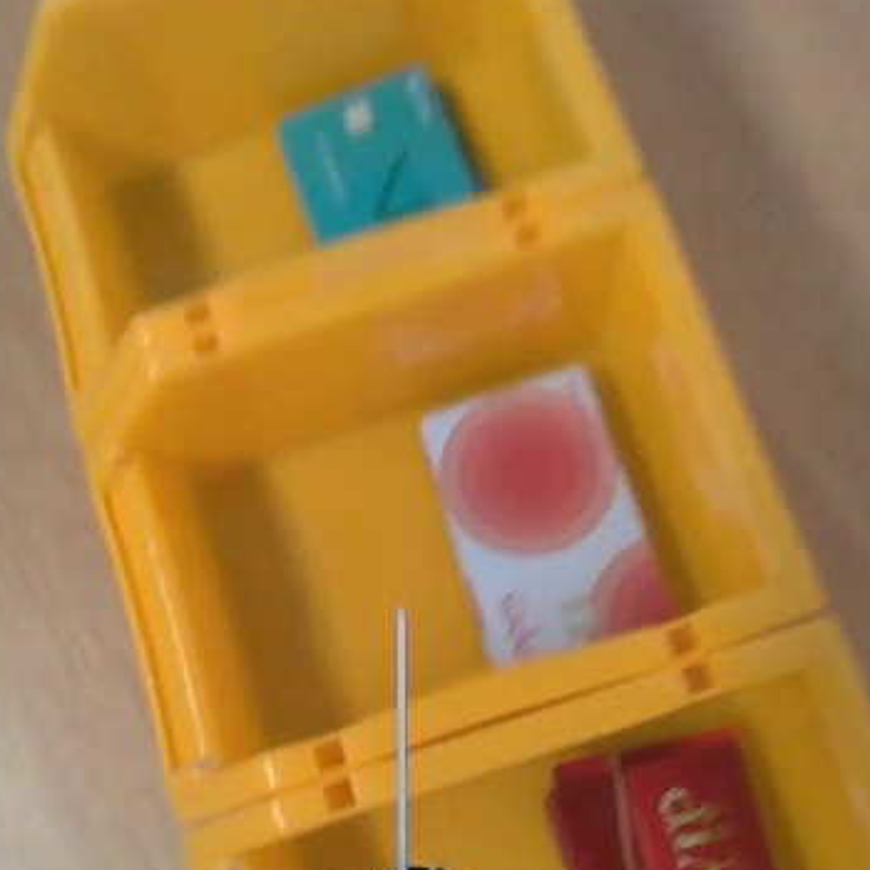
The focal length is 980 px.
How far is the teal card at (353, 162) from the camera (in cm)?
33.2
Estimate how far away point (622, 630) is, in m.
0.289
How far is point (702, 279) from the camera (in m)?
0.327
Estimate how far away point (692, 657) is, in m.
0.228
